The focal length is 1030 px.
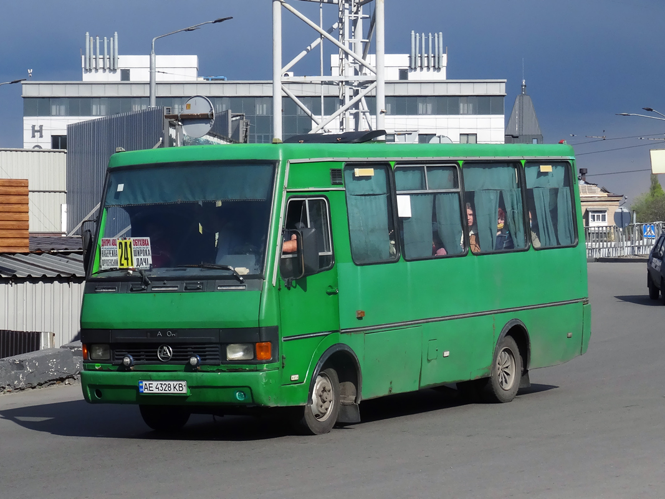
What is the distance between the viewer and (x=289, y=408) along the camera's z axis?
9006 millimetres

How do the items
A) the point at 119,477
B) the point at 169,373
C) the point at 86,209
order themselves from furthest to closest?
the point at 86,209
the point at 169,373
the point at 119,477

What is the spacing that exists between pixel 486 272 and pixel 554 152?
7.44 ft

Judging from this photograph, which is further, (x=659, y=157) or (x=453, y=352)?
(x=659, y=157)

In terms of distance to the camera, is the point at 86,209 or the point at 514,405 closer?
the point at 514,405

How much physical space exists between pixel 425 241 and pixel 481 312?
1.22 meters

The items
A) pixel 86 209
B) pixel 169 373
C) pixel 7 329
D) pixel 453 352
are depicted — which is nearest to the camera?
pixel 169 373

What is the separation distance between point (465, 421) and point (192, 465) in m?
3.24

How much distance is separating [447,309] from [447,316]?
0.23ft

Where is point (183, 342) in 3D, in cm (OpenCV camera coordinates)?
(-123, 77, 853)

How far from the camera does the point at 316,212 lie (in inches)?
363

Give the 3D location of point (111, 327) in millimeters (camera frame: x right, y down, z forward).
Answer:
(-1889, 668, 8803)

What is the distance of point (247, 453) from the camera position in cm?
817

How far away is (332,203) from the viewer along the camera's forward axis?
934 centimetres

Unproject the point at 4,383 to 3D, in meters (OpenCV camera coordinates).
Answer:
(-4.14, 1.70, 13.03)

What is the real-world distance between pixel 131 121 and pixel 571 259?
3109 cm

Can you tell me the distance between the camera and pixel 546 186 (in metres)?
12.5

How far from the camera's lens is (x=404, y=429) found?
939cm

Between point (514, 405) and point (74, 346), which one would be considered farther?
point (74, 346)

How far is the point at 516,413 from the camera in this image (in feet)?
34.3

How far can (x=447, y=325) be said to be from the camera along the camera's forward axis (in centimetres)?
1065

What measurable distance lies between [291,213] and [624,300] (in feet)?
68.8

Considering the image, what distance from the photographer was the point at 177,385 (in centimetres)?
849
